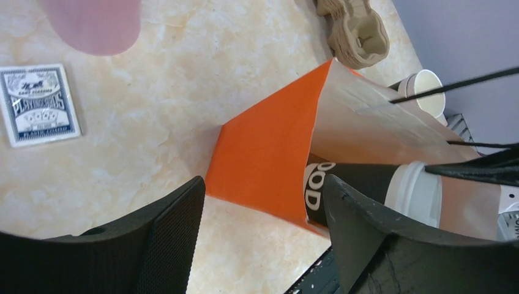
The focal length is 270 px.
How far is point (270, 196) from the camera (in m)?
0.200
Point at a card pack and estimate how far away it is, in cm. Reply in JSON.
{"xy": [40, 104], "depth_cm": 30.1}
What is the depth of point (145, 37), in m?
0.381
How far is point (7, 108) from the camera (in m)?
0.288
